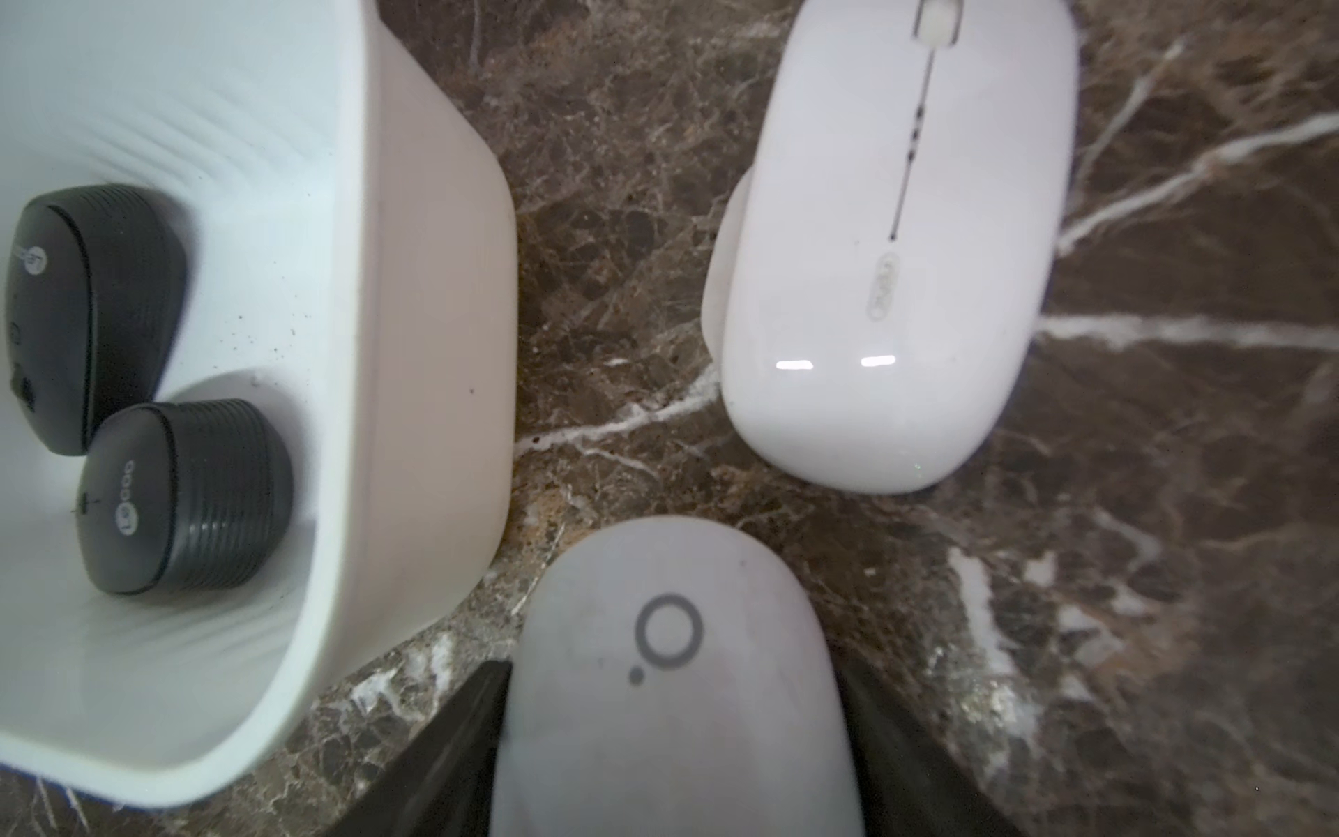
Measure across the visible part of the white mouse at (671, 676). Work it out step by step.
Physical size ≈ 5.6 cm
Opposite edges: (511, 676), (834, 676)
Apparent size = 834 - 511 = 323 px
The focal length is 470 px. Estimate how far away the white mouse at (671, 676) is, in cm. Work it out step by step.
Distance = focal length * physical size / apparent size = 470 * 5.6 / 323 = 8.1 cm
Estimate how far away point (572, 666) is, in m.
0.075
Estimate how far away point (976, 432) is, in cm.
9.1
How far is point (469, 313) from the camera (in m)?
0.109
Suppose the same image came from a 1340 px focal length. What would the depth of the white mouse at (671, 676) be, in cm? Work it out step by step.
Distance = focal length * physical size / apparent size = 1340 * 5.6 / 323 = 23.2 cm
